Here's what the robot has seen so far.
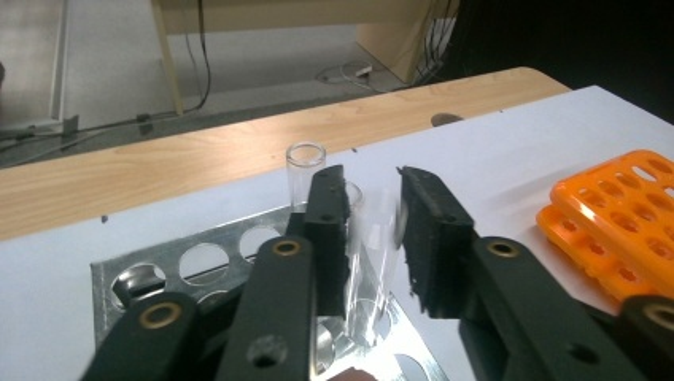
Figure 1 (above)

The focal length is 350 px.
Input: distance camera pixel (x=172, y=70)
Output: Pixel (x=172, y=70) sits 139.3 cm from the camera.
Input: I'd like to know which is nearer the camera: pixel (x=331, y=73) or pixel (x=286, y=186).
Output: Of pixel (x=331, y=73) and pixel (x=286, y=186), the camera is closer to pixel (x=286, y=186).
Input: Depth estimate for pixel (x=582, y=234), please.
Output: Pixel (x=582, y=234) has a depth from the camera of 24.1 cm.
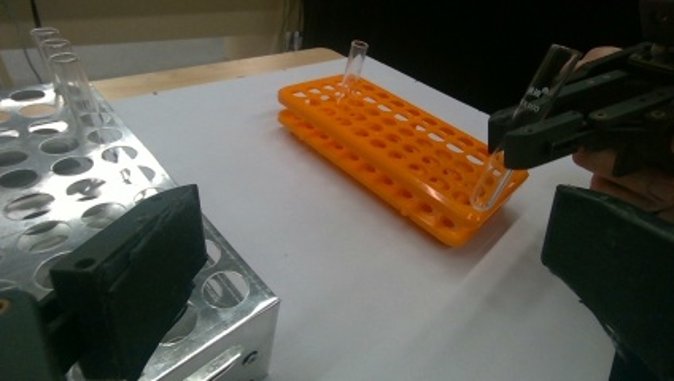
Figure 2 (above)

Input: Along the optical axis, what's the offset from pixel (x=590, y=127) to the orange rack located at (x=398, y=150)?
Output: From the viewpoint, the orange rack located at (x=398, y=150) is farther than pixel (x=590, y=127) by approximately 13.7 cm.
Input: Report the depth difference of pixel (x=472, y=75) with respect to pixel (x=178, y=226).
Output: Relative to pixel (x=178, y=226), pixel (x=472, y=75) is further back by 104.7 cm.
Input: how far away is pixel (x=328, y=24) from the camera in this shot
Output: In camera coordinates, pixel (x=328, y=24) has a depth of 145.8 cm.
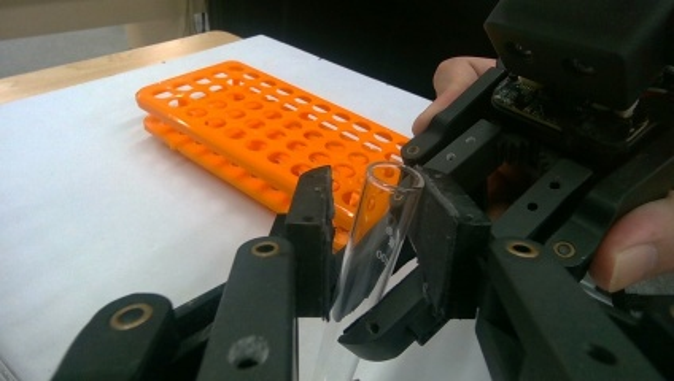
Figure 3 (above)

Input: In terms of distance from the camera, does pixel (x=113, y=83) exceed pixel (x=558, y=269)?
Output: Yes
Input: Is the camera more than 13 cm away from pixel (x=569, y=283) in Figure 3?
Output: No
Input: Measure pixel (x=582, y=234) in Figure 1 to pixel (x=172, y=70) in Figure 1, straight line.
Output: The actual distance between pixel (x=582, y=234) in Figure 1 and pixel (x=172, y=70) in Figure 1 is close to 151.7 cm.
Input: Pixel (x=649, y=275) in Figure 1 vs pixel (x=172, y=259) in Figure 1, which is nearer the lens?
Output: Measured from the camera, the closer of pixel (x=649, y=275) in Figure 1 and pixel (x=172, y=259) in Figure 1 is pixel (x=172, y=259) in Figure 1.
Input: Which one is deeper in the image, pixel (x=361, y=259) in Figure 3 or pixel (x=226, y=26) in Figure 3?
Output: Between pixel (x=361, y=259) in Figure 3 and pixel (x=226, y=26) in Figure 3, the one that lies farther from the camera is pixel (x=226, y=26) in Figure 3.
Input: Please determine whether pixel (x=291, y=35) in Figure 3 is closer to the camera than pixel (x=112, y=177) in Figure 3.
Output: No
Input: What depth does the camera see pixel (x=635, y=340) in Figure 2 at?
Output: Looking through the camera, pixel (x=635, y=340) in Figure 2 is about 6.8 cm away.
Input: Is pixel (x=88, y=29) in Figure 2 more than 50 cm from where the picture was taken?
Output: Yes
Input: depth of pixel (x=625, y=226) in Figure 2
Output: By my estimate, pixel (x=625, y=226) in Figure 2 is 6.8 cm from the camera.
